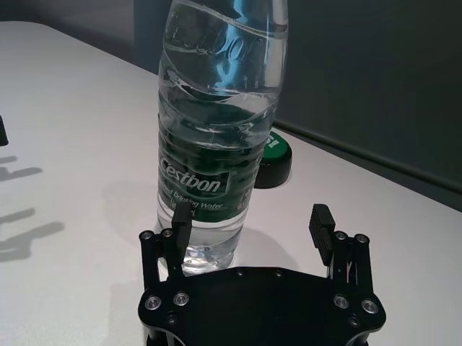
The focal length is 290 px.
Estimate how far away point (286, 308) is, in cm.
9.8
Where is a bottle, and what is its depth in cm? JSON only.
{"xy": [217, 130], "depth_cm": 12.8}
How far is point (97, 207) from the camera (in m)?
0.24
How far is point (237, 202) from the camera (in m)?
0.16
